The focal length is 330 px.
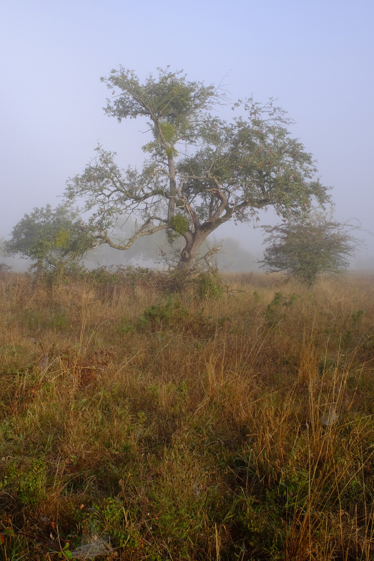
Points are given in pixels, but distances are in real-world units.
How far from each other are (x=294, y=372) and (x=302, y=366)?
0.83ft

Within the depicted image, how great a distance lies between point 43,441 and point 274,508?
2.03 m

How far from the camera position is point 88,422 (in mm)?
3201

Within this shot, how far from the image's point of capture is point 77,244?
11.5 m

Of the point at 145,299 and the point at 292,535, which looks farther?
the point at 145,299

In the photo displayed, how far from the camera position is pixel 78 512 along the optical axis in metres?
2.23

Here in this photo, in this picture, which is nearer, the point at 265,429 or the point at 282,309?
the point at 265,429

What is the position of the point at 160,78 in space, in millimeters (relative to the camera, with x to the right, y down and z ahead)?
(-1051, -7932, 13094)

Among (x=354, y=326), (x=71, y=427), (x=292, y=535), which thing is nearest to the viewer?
(x=292, y=535)

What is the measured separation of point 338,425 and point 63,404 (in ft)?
9.04

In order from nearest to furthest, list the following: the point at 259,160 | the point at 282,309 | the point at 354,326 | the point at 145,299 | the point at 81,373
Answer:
the point at 81,373 → the point at 354,326 → the point at 282,309 → the point at 145,299 → the point at 259,160

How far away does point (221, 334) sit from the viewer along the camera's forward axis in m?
5.58

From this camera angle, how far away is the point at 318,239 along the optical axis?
588 inches

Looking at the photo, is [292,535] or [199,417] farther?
[199,417]

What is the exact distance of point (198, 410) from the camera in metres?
3.41

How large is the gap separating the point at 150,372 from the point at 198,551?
7.83 ft

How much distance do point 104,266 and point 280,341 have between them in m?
8.95

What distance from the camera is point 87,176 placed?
12438mm

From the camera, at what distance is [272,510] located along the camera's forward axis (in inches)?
90.8

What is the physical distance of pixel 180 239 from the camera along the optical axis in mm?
24031

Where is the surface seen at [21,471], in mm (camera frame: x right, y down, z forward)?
(-1251, 1443, 2512)

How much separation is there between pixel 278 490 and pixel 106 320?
4958 mm

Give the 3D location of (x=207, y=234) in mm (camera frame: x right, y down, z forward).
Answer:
(871, -1952, 14148)
